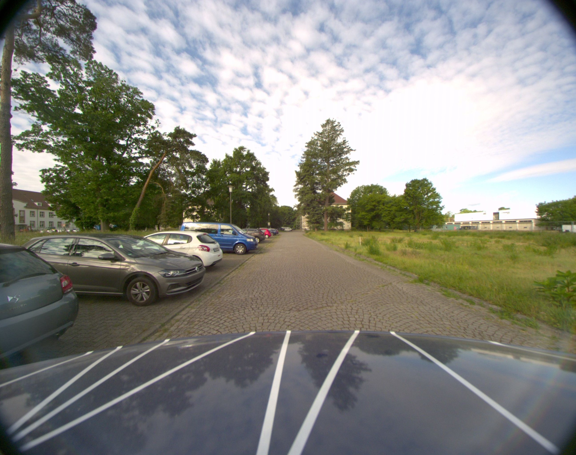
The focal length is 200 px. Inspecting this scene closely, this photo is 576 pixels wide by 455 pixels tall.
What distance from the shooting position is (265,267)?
871cm

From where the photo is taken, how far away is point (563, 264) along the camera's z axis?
8059 millimetres

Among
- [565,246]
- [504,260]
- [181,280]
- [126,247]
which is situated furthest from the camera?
[565,246]

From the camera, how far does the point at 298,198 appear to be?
5930 cm

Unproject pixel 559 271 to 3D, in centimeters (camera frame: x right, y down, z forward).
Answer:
(980, 150, 733)

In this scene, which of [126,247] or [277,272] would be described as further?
[277,272]

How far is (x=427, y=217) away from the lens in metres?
40.4

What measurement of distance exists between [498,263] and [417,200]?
36.6m

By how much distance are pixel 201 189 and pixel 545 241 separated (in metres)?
59.6

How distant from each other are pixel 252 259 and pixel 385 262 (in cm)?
685

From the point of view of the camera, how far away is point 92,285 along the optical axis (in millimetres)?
4031

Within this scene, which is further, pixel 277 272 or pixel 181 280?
pixel 277 272

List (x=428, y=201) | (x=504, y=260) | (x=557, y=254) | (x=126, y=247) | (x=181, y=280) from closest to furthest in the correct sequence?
1. (x=181, y=280)
2. (x=126, y=247)
3. (x=504, y=260)
4. (x=557, y=254)
5. (x=428, y=201)

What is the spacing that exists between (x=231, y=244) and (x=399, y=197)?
50886mm

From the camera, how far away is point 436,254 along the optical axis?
11384 millimetres

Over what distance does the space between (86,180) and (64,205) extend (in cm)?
2774

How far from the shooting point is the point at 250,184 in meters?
58.7

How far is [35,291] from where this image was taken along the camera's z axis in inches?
94.9

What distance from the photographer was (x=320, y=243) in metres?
21.9

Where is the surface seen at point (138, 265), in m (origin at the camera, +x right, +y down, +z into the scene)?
(-3.20, 0.76, 4.30)

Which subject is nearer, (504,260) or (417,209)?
(504,260)

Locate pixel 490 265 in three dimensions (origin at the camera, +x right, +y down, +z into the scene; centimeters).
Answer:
(806, 142, 810)

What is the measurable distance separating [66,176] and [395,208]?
7907 cm
